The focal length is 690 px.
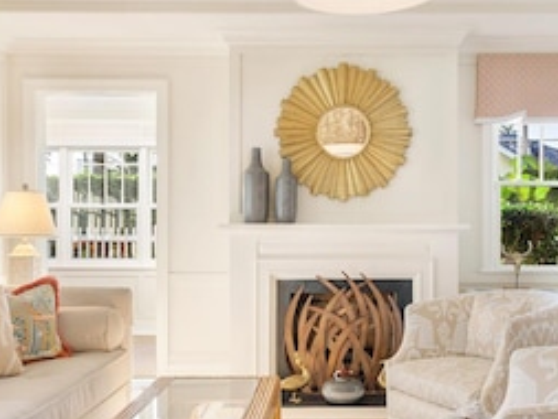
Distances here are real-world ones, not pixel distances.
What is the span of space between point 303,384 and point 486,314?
4.32 feet

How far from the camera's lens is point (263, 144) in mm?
4745

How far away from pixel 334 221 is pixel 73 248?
336 cm

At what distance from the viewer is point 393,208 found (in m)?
4.62

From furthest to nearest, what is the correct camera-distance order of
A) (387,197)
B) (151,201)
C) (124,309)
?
(151,201) > (387,197) > (124,309)

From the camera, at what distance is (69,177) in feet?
22.6

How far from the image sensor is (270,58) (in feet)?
15.5

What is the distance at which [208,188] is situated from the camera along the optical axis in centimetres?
528

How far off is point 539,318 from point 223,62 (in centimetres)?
320

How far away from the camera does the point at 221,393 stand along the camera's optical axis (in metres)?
3.17

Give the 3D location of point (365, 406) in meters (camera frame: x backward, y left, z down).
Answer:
(-4.17, -0.53, 1.20)

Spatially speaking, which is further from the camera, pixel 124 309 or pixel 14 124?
pixel 14 124

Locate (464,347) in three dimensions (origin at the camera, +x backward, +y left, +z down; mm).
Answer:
(-3710, -1026, 760)

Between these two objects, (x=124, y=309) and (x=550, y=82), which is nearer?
(x=124, y=309)

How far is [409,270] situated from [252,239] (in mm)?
1037

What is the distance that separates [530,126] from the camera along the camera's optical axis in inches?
198

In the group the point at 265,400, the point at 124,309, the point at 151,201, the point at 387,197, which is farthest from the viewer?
the point at 151,201

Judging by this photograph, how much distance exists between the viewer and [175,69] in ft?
17.4

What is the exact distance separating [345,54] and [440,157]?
37.3 inches

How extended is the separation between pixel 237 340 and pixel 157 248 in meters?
1.09

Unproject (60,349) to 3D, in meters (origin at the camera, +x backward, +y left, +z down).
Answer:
(-3.53, 1.06, 0.69)

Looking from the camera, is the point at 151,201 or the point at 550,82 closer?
the point at 550,82

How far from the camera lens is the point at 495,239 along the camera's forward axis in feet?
16.2
